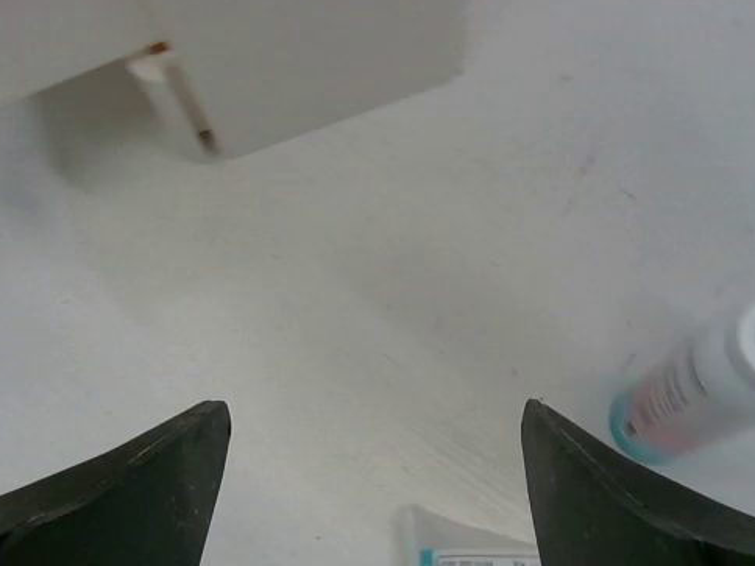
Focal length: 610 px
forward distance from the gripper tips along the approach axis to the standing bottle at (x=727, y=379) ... 4.8 cm
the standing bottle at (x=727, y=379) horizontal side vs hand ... Right
